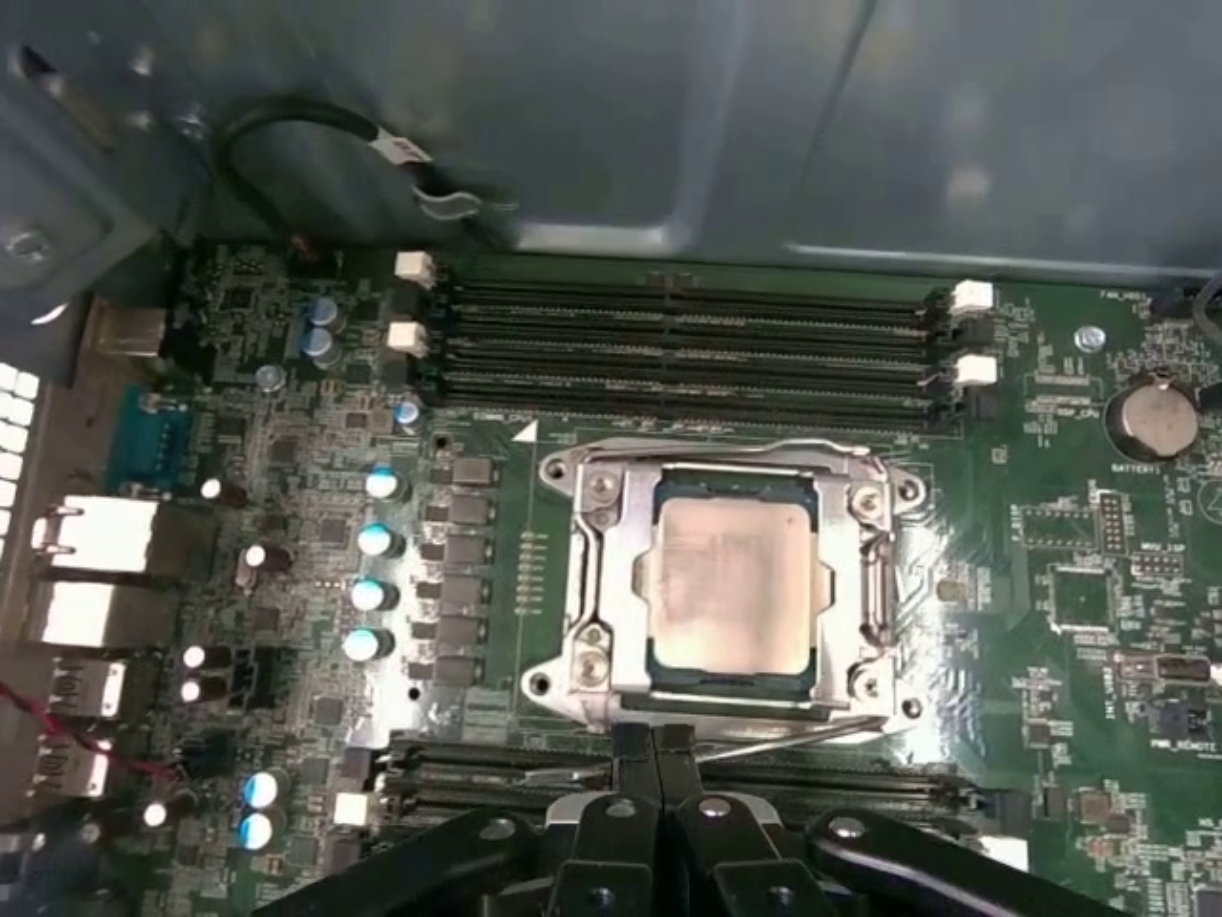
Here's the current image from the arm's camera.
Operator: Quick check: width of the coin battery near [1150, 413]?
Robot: My estimate is 2.5 centimetres.
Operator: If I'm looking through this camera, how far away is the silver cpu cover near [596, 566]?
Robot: Roughly 19.4 centimetres from the viewpoint.
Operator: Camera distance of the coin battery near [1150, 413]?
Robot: Close to 20.0 centimetres.
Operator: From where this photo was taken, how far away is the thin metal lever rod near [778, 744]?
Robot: The thin metal lever rod near [778, 744] sits about 18.7 centimetres away.
